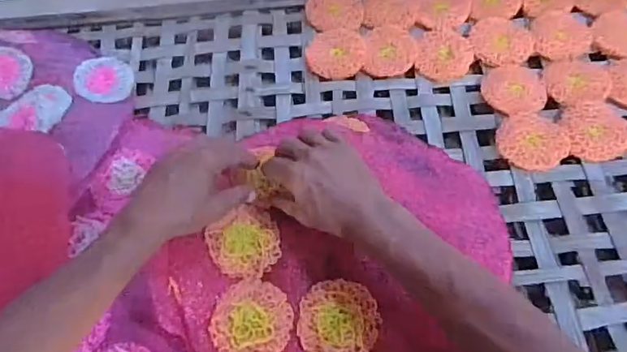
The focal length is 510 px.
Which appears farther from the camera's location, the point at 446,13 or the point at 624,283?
the point at 446,13

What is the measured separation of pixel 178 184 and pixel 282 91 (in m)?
0.25

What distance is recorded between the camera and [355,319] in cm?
48.5

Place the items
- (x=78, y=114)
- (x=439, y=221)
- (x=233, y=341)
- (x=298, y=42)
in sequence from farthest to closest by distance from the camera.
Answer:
(x=298, y=42), (x=78, y=114), (x=439, y=221), (x=233, y=341)

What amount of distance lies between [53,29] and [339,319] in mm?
565

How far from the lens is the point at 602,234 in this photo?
54.6 centimetres

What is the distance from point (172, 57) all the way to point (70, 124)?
0.16m

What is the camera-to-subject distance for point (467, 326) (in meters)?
0.40

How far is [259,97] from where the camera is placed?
2.136ft

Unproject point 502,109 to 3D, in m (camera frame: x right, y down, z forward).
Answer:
(0.231, -0.081, 0.625)

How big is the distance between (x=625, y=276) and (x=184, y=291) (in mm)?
440

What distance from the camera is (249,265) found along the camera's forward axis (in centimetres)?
51.4

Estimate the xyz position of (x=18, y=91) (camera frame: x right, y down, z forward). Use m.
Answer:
(-0.376, -0.108, 0.650)

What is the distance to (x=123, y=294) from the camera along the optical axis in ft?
1.67

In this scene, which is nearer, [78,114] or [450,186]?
[450,186]

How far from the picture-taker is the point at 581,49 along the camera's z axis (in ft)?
2.17

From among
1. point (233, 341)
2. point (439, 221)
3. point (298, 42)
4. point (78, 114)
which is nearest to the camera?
point (233, 341)

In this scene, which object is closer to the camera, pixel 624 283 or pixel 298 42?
pixel 624 283

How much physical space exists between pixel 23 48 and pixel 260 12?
0.32 m

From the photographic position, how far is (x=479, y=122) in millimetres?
622

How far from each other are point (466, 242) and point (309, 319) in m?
0.18

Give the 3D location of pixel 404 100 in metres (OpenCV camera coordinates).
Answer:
(0.116, -0.095, 0.645)

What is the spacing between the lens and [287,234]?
0.54m
